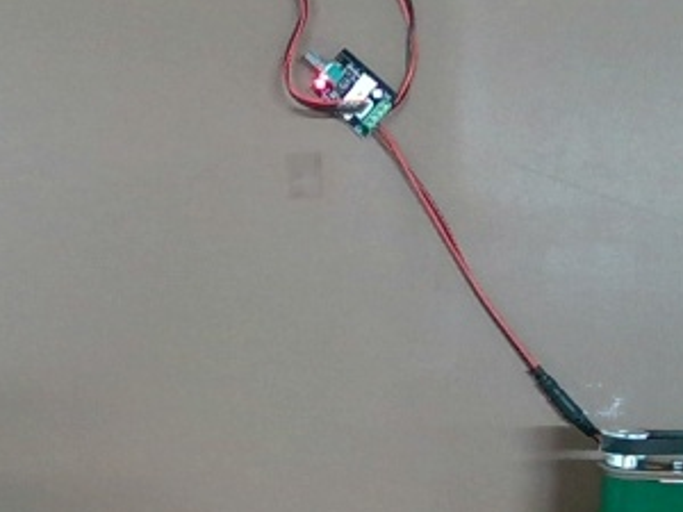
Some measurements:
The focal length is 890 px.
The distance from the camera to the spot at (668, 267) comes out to 61.4 centimeters.
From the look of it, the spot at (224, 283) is 58.6 centimeters from the camera.
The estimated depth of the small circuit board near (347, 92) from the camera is 58.5 centimeters.
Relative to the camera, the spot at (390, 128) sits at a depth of 59.7 centimeters.
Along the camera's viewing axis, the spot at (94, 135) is 57.9 centimeters out.
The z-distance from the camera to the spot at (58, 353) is 57.5 centimeters.
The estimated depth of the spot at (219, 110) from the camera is 58.7 centimeters.
